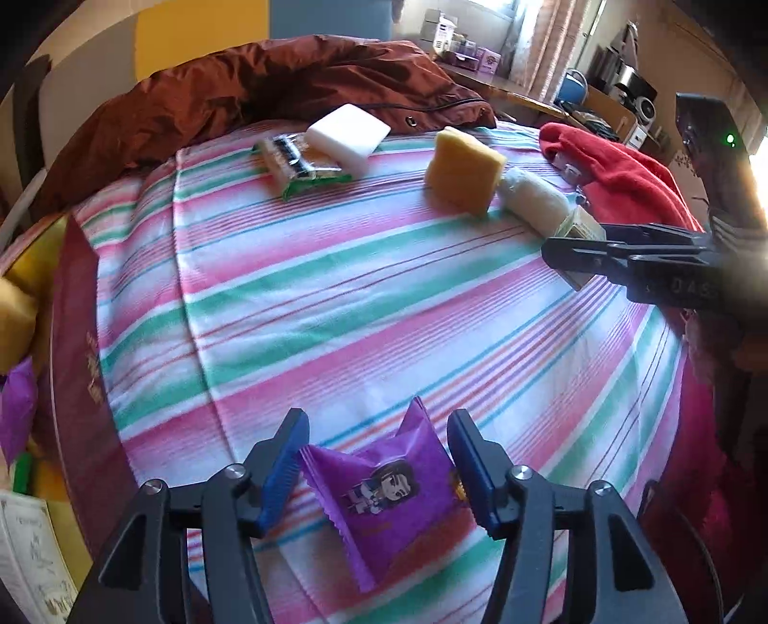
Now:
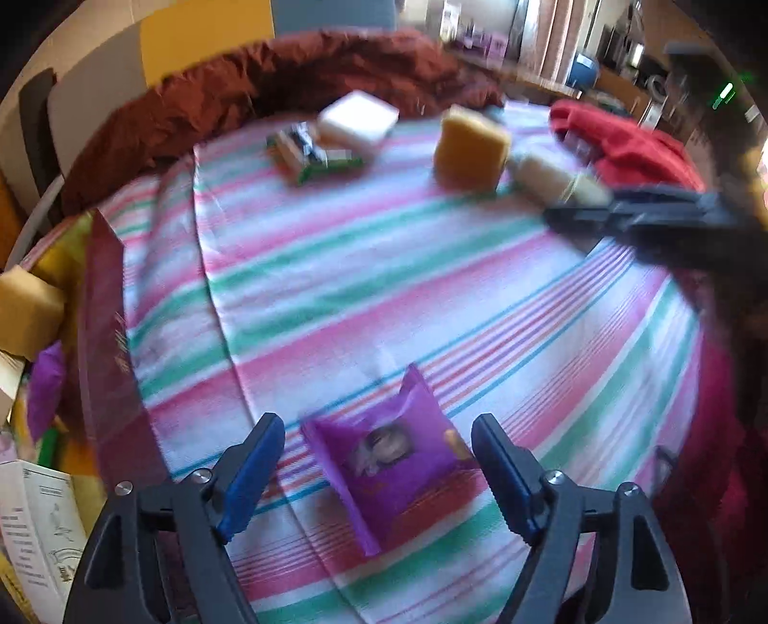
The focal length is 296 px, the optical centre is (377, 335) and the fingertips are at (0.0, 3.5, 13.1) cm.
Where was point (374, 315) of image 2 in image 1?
[361, 348]
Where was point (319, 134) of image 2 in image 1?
[307, 146]
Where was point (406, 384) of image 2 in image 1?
[408, 420]
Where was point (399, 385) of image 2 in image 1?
[392, 424]
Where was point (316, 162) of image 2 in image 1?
[302, 176]
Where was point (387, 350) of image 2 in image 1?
[375, 387]
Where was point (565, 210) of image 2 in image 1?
[561, 242]
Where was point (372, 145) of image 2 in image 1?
[362, 160]
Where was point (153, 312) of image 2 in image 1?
[127, 332]
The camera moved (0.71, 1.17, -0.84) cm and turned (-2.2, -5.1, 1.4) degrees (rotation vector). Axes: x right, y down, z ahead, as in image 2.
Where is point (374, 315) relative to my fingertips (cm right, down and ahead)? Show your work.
Match in image 1: (361, 348)
Lens distortion: small
Without the rotation = (361, 348) rotated by (2.2, 5.1, -1.4) degrees = (388, 337)
Disparity in y = 337 - 315 = 22 px
Pixels from centre = 337 - 335 = 2 px
Depth = (focal length × move down - pixels from centre × move ahead) / disparity = (296 × 1.17 - 2 × (-0.84)) / 22 = (346.32 - (-1.68)) / 22 = 348 / 22 = 15.8 cm
Right of the camera = (x - centre x) × depth / focal length = (374 - 377) × 15.8 / 296 = -0.2 cm
Down from the camera = (y - centre y) × depth / focal length = (315 - 335) × 15.8 / 296 = -1.1 cm
Offset = (right, down, depth) - fingertips = (-0.2, -1.1, 15.8) - (0.0, 3.5, 13.1) = (-0.2, -4.6, 2.7) cm
Between the fingers? no
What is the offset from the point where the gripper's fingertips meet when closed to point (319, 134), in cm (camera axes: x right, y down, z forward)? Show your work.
Match in image 1: (307, 146)
Lens distortion: too large to triangulate
Depth ≈ 22.0 cm
Right of the camera ≈ -5.3 cm
Down from the camera ≈ -18.3 cm
Offset = (right, down, depth) - fingertips = (-5.3, -18.3, 22.0) - (0.0, 3.5, 13.1) = (-5.3, -21.8, 8.9) cm
Between the fingers? no
